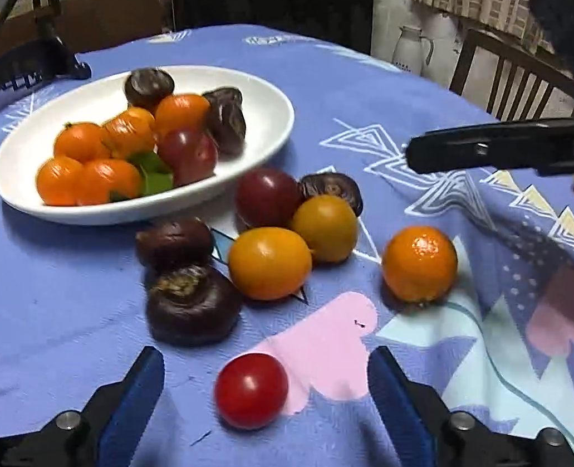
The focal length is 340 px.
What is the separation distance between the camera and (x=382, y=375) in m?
0.099

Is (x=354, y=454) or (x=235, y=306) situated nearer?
(x=354, y=454)

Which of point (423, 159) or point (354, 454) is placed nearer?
point (354, 454)

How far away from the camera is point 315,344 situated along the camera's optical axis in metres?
0.154

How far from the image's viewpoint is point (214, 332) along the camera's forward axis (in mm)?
142

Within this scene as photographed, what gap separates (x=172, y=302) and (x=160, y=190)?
0.271 feet

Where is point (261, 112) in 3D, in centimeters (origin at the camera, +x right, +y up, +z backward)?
(-2.2, 11.2, -30.1)

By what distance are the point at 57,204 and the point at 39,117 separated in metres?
0.153

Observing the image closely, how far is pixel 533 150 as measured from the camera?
0.110 m

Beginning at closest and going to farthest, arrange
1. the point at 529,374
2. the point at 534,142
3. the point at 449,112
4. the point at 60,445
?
the point at 60,445 < the point at 534,142 < the point at 529,374 < the point at 449,112

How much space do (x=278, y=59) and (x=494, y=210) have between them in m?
0.384

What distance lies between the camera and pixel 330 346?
153mm

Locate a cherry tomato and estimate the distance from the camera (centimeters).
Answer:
(251, 390), 11.7 centimeters

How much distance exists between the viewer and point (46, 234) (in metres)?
0.192

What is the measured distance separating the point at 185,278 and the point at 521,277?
209 millimetres

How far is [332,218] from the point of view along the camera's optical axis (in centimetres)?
17.6

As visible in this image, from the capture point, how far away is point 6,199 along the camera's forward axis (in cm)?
16.2

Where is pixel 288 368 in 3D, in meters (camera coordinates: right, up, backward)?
(0.001, -0.060, -0.144)
